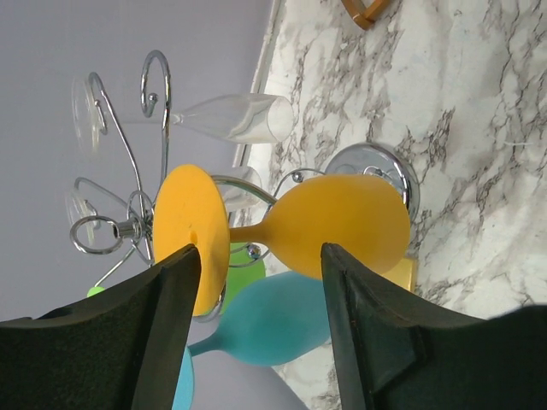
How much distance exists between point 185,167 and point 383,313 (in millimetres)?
124

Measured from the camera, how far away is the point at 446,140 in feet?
1.287

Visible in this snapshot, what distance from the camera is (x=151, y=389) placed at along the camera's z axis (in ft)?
0.293

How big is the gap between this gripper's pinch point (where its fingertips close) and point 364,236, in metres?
0.098

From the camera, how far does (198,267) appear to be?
14.2 cm

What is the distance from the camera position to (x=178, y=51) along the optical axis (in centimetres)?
52.0

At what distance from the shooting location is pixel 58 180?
0.490 metres

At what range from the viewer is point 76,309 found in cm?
7.8

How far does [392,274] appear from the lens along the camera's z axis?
1.465 feet

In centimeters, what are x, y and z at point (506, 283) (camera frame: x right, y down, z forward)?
(25.2, 8.1, 36.3)

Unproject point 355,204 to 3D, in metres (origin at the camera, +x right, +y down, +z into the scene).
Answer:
(0.053, -0.003, 0.223)

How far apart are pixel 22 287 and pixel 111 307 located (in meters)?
0.582

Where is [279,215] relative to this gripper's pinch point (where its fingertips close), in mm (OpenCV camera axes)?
(9, -15, 65)

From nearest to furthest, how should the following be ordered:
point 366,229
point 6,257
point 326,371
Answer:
point 366,229
point 6,257
point 326,371

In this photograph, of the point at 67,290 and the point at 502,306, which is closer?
the point at 502,306

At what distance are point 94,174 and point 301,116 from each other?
341 millimetres

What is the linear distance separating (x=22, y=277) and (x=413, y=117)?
61.6cm

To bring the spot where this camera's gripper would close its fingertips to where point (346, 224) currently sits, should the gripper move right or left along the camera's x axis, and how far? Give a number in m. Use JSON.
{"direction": "right", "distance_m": 0.052}

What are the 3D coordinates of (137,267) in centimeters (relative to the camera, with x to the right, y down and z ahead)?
(-27.4, 11.4, 65.5)

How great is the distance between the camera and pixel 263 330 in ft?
0.897

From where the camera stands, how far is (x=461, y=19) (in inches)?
14.50

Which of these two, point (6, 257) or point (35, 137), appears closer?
point (35, 137)

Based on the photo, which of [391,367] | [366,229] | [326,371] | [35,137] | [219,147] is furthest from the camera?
[219,147]

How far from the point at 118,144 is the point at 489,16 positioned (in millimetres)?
515

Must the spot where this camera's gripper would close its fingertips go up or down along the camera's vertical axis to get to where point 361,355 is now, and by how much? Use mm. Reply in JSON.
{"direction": "down", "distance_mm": 18}

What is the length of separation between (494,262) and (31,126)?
596 mm

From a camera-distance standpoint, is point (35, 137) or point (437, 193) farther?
point (35, 137)
